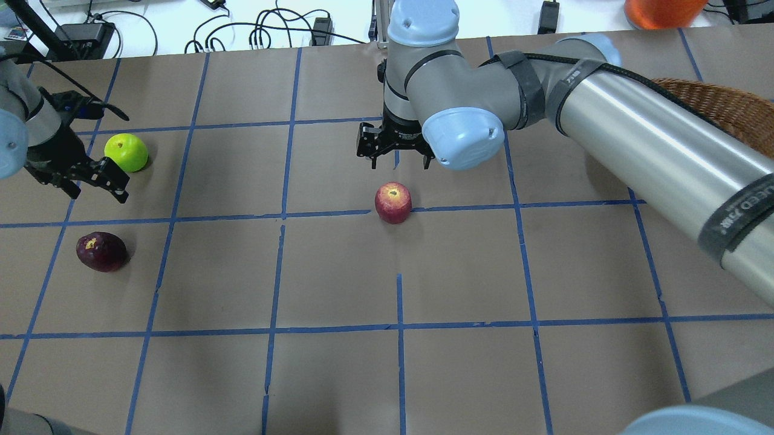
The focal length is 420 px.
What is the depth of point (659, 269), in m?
0.805
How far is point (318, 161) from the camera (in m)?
0.945
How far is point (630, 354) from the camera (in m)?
0.745
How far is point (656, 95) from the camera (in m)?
0.366
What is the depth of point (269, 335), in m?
0.794
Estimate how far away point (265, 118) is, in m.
1.000
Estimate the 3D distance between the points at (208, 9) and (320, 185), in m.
0.782
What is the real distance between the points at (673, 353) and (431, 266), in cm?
44.8
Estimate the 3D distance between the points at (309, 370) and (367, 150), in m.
0.409
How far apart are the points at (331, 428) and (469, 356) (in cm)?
27.0
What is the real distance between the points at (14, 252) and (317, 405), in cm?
73.5
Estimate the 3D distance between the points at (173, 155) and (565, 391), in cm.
95.2
